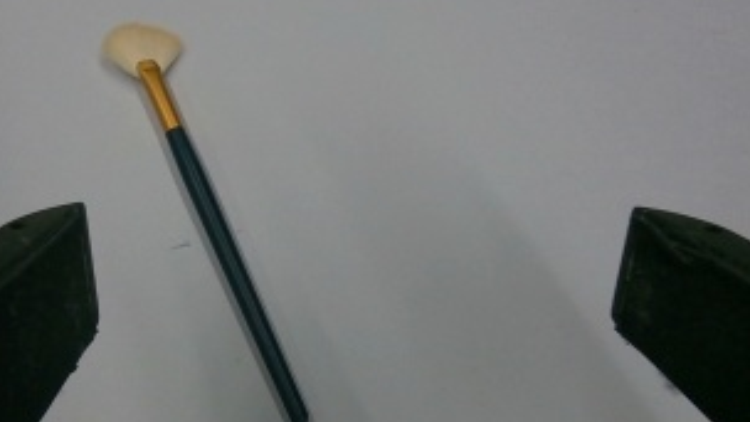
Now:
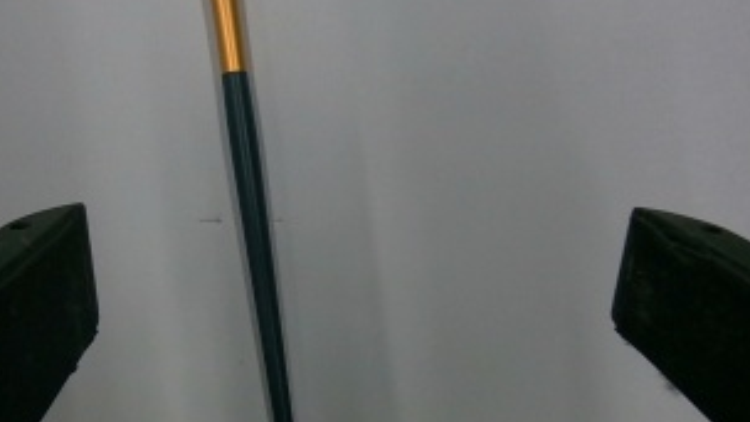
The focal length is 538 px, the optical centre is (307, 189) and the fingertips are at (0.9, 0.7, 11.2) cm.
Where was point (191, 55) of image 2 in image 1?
[138, 132]
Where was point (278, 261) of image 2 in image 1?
[248, 265]
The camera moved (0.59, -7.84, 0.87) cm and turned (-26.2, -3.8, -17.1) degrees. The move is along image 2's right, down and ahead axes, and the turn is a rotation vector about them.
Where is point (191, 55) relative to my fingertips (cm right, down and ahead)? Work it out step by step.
In image 1: (138, 132)
Lens distortion: small
Corrected for the turn = (138, 132) rotated by (26.2, 3.8, 17.1) degrees = (217, -198)
Shift in y = -198 - 55 = -253 px
Pixels from centre = -198 - 189 = -387 px
Depth = (focal length * move down - pixels from centre * move ahead) / shift = (538 * (-7.84) - (-387) * 0.87) / (-253) = (-4217.92 - (-336.69)) / (-253) = -3881.23 / (-253) = 15.3 cm
Right of the camera = (x - centre x) * depth / focal length = (191 - 307) * 15.3 / 538 = -3.3 cm
Down from the camera = (y - centre y) * depth / focal length = (55 - 189) * 15.3 / 538 = -3.8 cm
From the fingertips = (right, down, depth) - fingertips = (-3.3, -3.8, 15.3) - (0.9, 0.7, 11.2) = (-4.2, -4.5, 4.1) cm
Would the fingertips close on that exact spot? no
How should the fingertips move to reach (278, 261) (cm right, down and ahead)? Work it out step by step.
In image 1: (248, 265)
Lens distortion: small
Corrected for the turn = (248, 265) rotated by (26.2, 3.8, 17.1) degrees = (300, 0)
Shift in y = 0 - 261 = -261 px
Pixels from centre = 0 - 189 = -189 px
Depth = (focal length * move down - pixels from centre * move ahead) / shift = (538 * (-7.84) - (-189) * 0.87) / (-261) = (-4217.92 - (-164.43)) / (-261) = -4053.49 / (-261) = 15.5 cm
Right of the camera = (x - centre x) * depth / focal length = (278 - 307) * 15.5 / 538 = -0.8 cm
Down from the camera = (y - centre y) * depth / focal length = (261 - 189) * 15.5 / 538 = 2.1 cm
From the fingertips = (right, down, depth) - fingertips = (-0.8, 2.1, 15.5) - (0.9, 0.7, 11.2) = (-1.7, 1.4, 4.3) cm
Would the fingertips close on that exact spot? no
